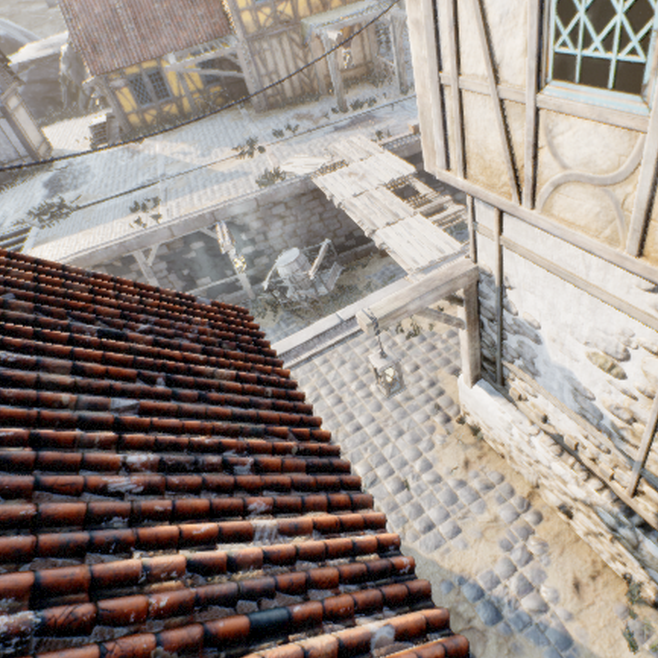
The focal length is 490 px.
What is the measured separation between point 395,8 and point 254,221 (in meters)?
10.2

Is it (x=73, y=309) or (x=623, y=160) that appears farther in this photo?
(x=73, y=309)

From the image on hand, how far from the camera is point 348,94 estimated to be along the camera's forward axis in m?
21.6

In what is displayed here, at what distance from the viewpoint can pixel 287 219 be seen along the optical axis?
16.5m

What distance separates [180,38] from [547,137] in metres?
23.9

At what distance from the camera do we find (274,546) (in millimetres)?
2867

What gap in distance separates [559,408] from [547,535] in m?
1.80

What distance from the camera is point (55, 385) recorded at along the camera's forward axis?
3.30m

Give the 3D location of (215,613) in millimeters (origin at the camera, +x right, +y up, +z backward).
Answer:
(-546, -1378, -2395)

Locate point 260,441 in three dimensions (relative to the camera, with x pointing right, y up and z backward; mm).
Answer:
(-506, -846, -3695)

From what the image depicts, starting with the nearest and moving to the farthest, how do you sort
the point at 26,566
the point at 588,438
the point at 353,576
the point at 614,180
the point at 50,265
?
the point at 26,566 → the point at 353,576 → the point at 614,180 → the point at 50,265 → the point at 588,438

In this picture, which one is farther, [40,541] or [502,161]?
[502,161]

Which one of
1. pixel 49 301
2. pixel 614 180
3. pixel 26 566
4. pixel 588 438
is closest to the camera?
pixel 26 566

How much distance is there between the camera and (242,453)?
3.56 metres

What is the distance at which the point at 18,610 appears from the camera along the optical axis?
2.04 meters

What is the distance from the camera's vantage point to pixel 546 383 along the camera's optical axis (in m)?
5.50

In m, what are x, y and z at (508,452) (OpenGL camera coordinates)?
(2.50, -1.71, -6.64)

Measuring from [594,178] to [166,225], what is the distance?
1410cm

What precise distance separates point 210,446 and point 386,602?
152 centimetres

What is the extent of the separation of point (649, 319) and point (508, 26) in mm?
2450

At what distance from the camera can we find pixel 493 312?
583 centimetres

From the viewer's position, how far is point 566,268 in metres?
4.32

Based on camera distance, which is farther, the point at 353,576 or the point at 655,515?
the point at 655,515
